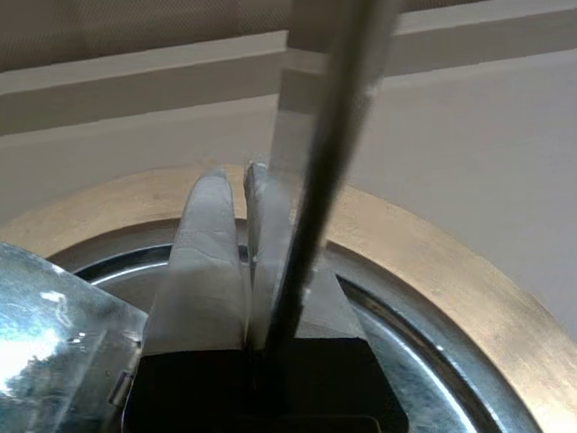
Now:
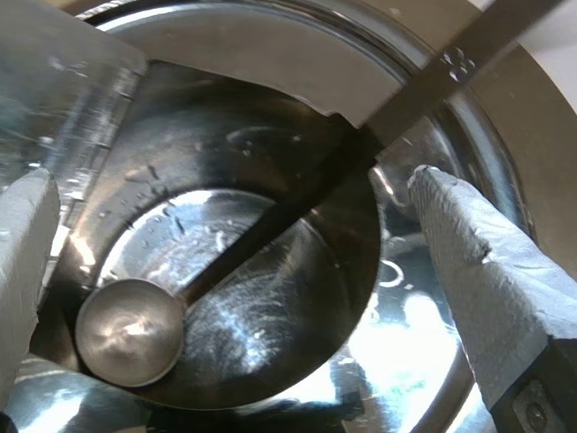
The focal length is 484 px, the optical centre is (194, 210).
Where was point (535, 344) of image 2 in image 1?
on the gripper
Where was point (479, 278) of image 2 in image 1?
on the gripper
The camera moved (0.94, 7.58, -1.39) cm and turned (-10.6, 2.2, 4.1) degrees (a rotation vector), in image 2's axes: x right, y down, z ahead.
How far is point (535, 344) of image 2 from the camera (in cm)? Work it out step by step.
In image 1: it moves with the camera, so can't triangulate
Depth ~ 6.1 cm
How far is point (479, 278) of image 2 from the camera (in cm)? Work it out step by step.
In image 1: it moves with the camera, so can't triangulate
Depth ~ 7.4 cm
